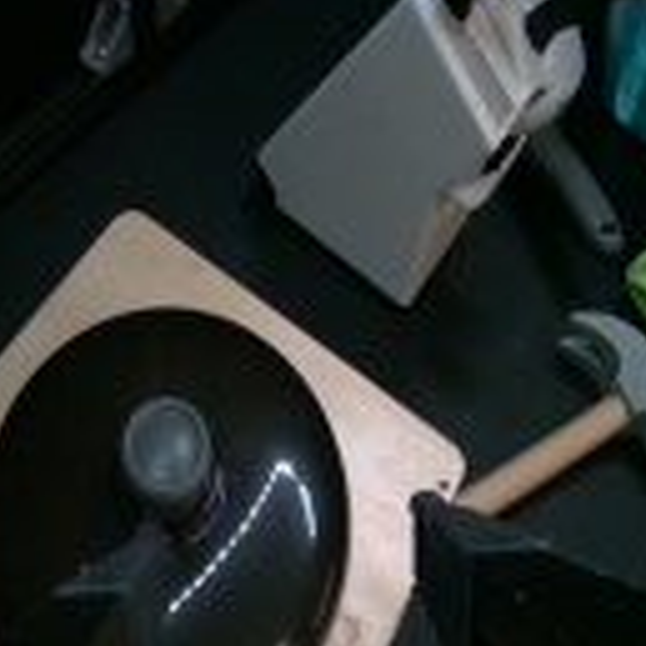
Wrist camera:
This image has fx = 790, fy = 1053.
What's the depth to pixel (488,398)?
46.4cm
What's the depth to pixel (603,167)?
57.0cm
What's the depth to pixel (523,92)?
39.8cm
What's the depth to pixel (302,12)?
60.4cm
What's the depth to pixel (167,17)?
55.0cm
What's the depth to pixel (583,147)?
57.7cm
